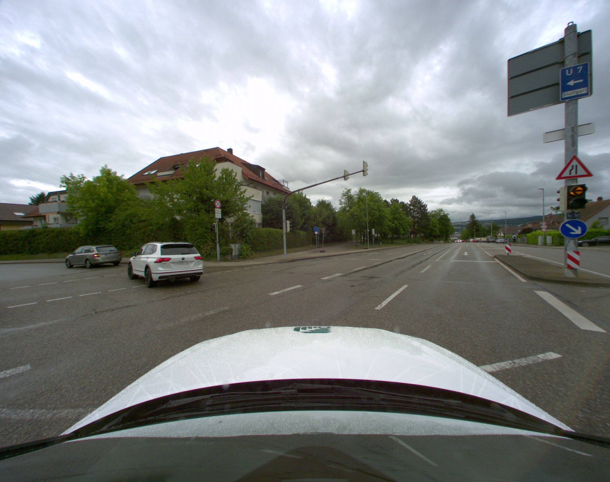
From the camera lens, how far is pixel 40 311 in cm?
551

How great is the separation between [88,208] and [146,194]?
9.08 meters

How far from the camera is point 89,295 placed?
710 cm

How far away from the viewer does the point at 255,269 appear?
12.7 metres

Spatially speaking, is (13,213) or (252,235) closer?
(252,235)

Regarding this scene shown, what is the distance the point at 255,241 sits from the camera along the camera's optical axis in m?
20.5

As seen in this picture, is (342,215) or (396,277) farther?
(342,215)

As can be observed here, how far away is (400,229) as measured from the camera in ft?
175

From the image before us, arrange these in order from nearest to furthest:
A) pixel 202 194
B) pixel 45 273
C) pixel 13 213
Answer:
pixel 45 273 < pixel 202 194 < pixel 13 213

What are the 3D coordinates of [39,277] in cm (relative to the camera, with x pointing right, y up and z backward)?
(-1327, -184, -1124)

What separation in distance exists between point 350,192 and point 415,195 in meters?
45.1

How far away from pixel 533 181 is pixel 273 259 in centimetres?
1491

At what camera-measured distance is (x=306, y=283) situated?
8182 millimetres

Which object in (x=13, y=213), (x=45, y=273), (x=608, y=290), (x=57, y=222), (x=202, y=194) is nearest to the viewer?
(x=608, y=290)

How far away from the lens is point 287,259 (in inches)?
705

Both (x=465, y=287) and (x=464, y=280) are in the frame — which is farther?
(x=464, y=280)

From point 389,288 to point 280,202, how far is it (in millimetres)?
23661

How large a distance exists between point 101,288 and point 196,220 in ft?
31.0

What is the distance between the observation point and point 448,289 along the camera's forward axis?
21.5 ft

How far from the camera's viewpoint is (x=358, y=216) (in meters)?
34.7

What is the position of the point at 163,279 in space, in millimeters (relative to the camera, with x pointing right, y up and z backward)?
(-4962, -1352, -7765)

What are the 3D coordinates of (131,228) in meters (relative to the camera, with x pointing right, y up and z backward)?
(-16.91, 1.07, -21.76)

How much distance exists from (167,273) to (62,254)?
27629mm
